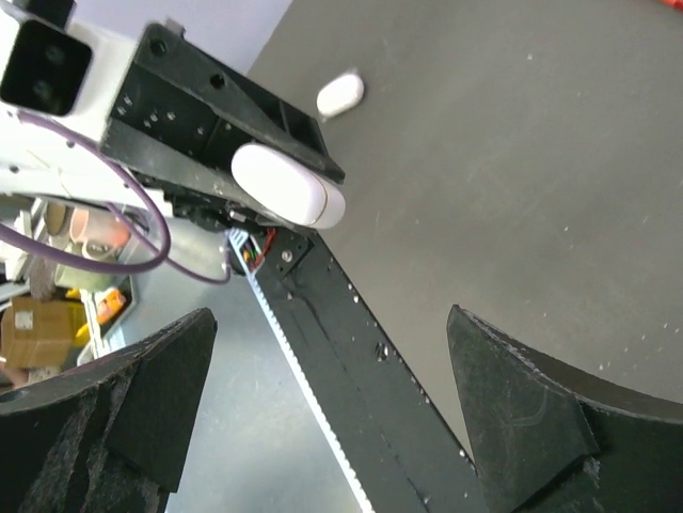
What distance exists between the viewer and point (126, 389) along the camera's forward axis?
0.09m

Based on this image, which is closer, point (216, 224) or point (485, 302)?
point (485, 302)

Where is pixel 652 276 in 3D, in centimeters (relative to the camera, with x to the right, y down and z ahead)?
(22.7, 1.2, 30.2)

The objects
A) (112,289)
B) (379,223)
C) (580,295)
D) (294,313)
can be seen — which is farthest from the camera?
(112,289)

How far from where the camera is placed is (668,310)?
293mm

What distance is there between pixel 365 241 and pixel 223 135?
25.8cm

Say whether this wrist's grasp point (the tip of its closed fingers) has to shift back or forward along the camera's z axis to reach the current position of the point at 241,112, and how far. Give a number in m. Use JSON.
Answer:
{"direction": "forward", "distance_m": 0.057}

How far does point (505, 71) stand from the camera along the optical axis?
40.0cm

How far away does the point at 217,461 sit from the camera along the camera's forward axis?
57.2 cm

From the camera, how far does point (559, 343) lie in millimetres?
333

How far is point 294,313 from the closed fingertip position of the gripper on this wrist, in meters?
0.38

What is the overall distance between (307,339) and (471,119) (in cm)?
30.2

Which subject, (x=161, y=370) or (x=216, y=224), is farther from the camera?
(x=216, y=224)

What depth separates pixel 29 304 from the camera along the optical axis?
2378mm

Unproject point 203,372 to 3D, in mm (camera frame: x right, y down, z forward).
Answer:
(-45, 36, 135)

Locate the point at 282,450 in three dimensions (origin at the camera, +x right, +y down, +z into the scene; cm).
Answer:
(-7.1, 22.9, 50.0)

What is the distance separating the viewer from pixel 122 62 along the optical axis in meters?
0.22

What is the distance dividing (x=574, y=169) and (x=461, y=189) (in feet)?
0.33

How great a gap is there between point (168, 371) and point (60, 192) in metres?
0.42

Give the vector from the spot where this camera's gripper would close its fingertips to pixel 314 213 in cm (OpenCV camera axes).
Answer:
(-0.8, -4.0, 3.1)

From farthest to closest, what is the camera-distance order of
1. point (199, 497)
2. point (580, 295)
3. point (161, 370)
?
point (199, 497) → point (580, 295) → point (161, 370)

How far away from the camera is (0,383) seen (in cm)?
227.7

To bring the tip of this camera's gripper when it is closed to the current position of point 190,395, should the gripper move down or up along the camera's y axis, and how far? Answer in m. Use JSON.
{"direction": "down", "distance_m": 0.020}

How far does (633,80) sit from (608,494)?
0.37 m

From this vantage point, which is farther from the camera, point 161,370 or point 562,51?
point 562,51

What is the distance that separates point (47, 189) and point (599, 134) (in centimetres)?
52.2

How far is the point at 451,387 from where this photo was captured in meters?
0.39
